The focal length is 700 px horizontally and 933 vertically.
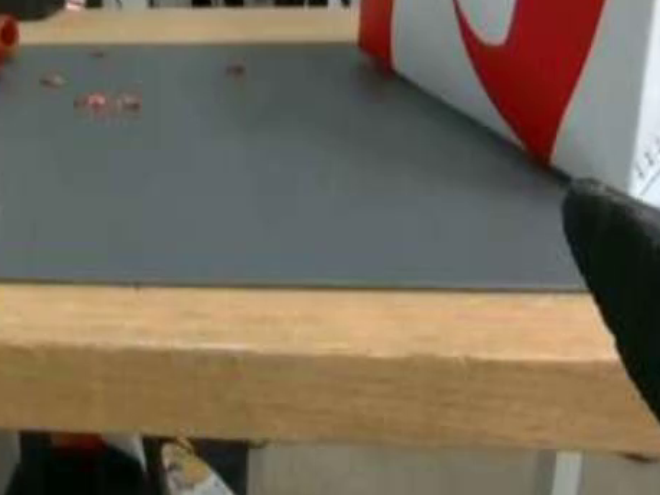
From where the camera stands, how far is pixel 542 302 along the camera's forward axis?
21.9 centimetres

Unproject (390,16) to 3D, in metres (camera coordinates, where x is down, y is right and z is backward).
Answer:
(-0.110, 0.037, -0.449)

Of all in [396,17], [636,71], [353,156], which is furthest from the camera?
[396,17]

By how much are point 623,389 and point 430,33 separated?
230mm

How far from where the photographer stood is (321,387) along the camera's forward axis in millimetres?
194

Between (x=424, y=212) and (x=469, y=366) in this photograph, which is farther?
(x=424, y=212)

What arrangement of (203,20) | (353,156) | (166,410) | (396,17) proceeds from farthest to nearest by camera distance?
(203,20), (396,17), (353,156), (166,410)

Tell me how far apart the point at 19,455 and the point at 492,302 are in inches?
49.75

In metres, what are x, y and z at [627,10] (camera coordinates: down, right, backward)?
(-0.063, 0.103, -0.259)

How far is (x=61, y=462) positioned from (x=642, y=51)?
1268 millimetres

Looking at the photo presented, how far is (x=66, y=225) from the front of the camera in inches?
9.74

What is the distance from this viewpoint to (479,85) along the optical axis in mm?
356

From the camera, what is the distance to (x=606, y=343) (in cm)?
20.2

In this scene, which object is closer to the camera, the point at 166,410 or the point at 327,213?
the point at 166,410

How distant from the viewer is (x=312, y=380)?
0.193 m

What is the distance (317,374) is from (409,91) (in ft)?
0.925

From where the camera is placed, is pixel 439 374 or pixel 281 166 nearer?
pixel 439 374

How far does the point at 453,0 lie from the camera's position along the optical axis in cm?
36.5

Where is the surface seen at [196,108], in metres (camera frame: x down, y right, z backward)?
(-0.061, -0.078, -0.399)

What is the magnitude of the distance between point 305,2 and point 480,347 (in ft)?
6.921

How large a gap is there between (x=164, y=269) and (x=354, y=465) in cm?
130.3

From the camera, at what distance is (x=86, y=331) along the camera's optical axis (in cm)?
19.1

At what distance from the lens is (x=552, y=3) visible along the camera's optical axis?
0.294 metres
